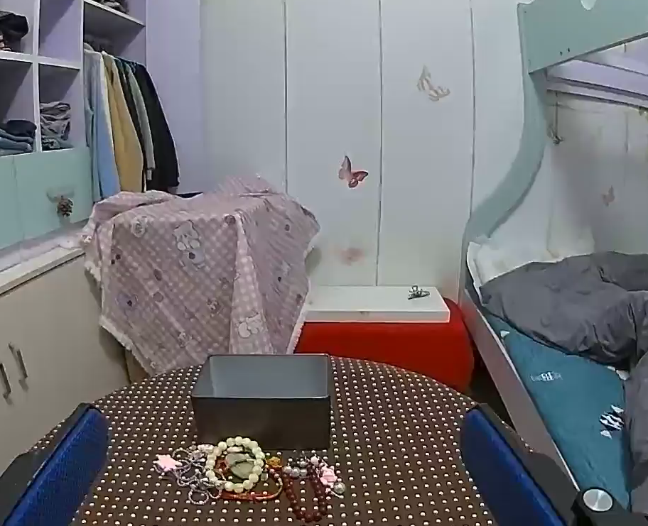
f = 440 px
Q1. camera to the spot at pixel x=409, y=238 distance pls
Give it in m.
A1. about 1.86 metres

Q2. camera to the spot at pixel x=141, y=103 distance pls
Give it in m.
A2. about 1.46 metres

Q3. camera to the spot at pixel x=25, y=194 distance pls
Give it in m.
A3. about 0.96 metres

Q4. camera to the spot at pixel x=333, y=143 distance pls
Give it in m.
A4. about 1.78 metres

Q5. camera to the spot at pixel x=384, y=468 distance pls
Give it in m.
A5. about 0.40 metres

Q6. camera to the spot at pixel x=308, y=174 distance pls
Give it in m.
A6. about 1.82 metres

